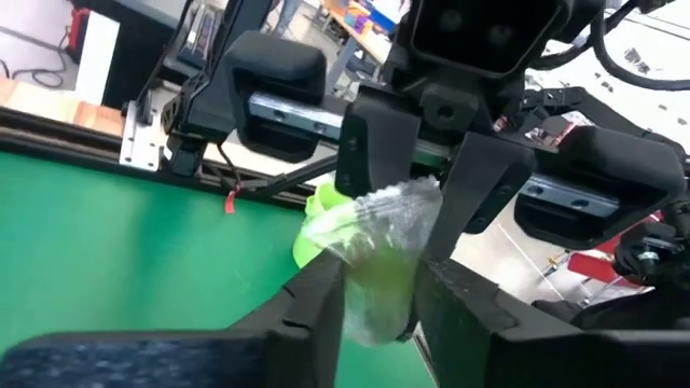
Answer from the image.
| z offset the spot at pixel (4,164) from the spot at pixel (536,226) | 0.244 m |
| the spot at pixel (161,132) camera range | 0.602 m |
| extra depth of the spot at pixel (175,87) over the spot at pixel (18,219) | 0.269 m |
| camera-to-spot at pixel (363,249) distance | 0.101 m |
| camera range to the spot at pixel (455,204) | 0.129 m |
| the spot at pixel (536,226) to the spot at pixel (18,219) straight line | 0.492 m |
